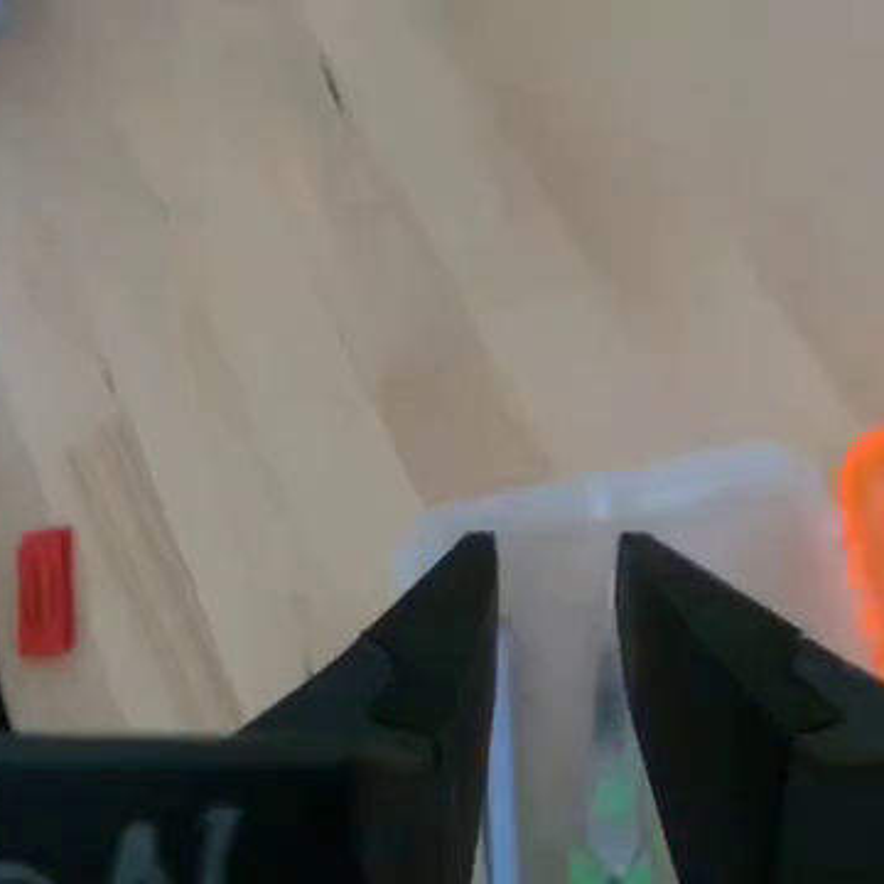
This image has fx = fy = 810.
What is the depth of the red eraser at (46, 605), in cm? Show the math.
True span ~ 5.0 cm
Edges: (46, 529), (46, 656)
Apparent span = 656 - 529 = 127 px
Depth = focal length * true span / apparent span = 810 * 5.0 / 127 = 31.9 cm
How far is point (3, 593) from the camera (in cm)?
32.3
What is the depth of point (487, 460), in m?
0.28
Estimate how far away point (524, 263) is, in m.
0.29
